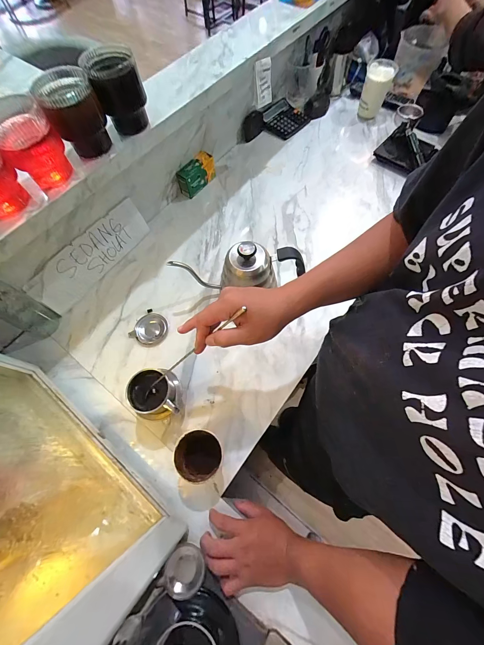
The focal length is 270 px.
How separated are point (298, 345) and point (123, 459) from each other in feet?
1.35

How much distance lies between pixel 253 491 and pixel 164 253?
3.262 ft

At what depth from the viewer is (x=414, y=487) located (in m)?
0.22

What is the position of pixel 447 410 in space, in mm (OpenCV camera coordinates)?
(143, 61, 185)

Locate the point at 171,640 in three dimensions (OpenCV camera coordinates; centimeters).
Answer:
(-9.8, 44.2, 36.9)

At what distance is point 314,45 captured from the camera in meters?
0.82

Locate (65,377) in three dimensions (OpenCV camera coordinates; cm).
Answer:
(-38.0, 11.7, 57.1)

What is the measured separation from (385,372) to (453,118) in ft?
3.32

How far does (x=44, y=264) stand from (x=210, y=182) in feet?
1.59

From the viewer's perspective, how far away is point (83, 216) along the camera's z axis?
0.59 metres

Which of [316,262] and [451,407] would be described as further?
[316,262]

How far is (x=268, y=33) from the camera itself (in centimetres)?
70.8

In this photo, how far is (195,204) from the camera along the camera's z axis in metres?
0.78

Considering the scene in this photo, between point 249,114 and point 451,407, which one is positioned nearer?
point 451,407

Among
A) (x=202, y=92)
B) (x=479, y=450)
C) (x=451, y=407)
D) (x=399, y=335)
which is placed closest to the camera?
(x=479, y=450)

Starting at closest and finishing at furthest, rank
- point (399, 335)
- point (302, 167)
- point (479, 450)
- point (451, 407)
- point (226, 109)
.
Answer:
point (479, 450), point (451, 407), point (399, 335), point (226, 109), point (302, 167)

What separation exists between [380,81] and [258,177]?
1.527 feet

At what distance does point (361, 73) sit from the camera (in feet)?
2.84

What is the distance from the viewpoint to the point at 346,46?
873mm

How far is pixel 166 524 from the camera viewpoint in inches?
15.59

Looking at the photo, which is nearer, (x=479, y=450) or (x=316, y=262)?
(x=479, y=450)

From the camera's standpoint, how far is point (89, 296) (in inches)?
25.35

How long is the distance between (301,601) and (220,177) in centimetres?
97.2
